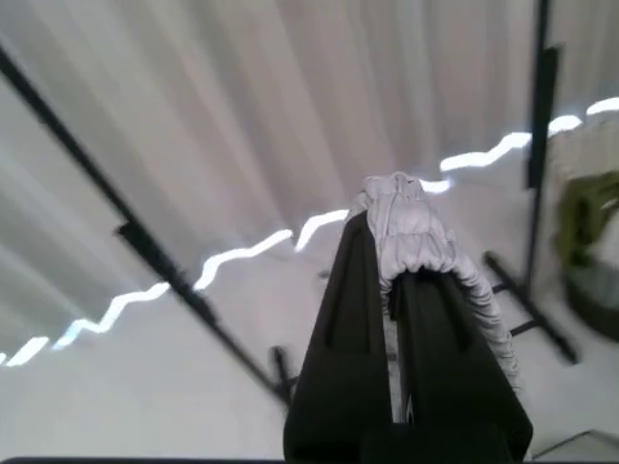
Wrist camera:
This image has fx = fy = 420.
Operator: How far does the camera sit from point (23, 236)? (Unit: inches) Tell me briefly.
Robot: From the lens, point (23, 236) is about 52.5in away.
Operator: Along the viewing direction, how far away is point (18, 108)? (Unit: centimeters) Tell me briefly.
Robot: Measured from the camera, point (18, 108) is 109.6cm away.
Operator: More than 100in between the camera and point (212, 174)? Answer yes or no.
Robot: no
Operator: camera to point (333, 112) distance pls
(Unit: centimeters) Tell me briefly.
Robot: Point (333, 112) has a depth from the camera of 131.5cm.
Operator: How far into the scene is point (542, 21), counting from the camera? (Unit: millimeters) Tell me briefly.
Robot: The camera is separated from point (542, 21) by 624mm.
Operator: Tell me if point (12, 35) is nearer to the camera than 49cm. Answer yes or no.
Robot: no
